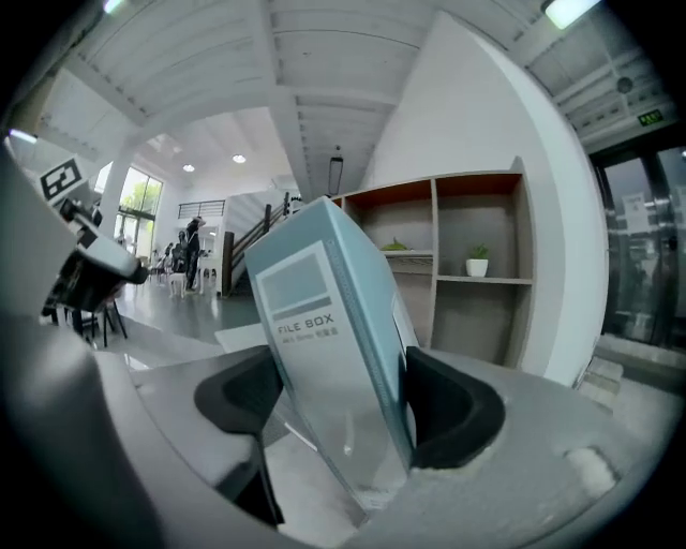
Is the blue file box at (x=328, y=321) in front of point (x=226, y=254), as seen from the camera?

Yes.

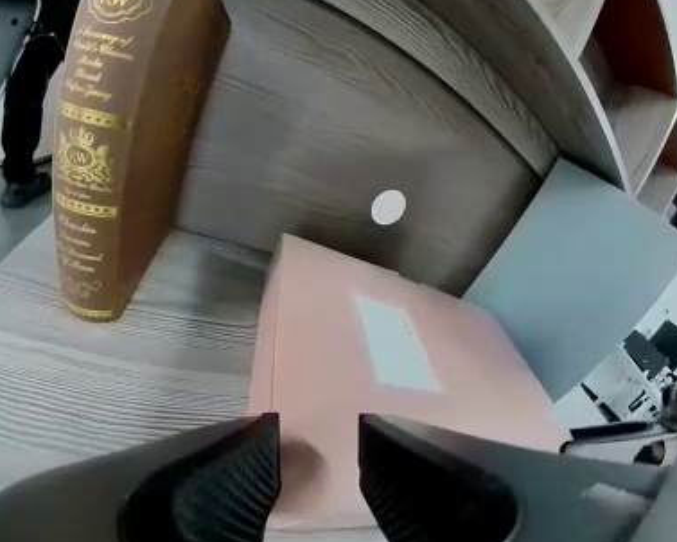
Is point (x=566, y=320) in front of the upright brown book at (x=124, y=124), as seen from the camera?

No.

